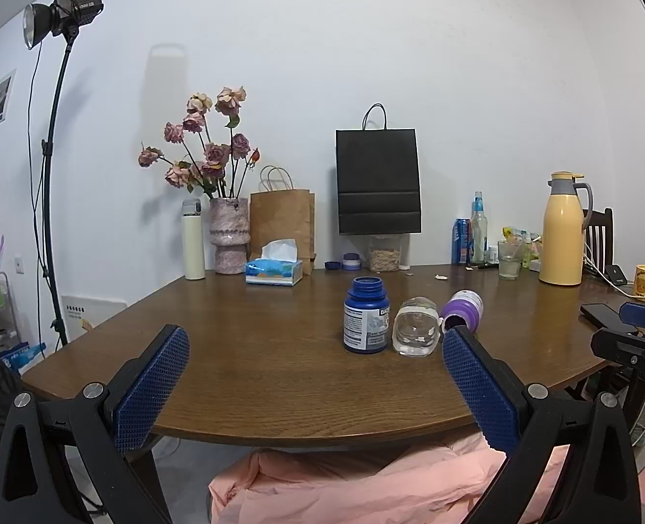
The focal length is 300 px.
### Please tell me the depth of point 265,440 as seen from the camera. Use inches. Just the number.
9.2

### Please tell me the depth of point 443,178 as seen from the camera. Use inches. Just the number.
39.0

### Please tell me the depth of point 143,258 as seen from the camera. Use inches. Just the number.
39.1

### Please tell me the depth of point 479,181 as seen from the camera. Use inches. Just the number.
39.3

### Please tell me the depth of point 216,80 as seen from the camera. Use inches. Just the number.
35.2

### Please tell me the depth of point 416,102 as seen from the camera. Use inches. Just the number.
37.0

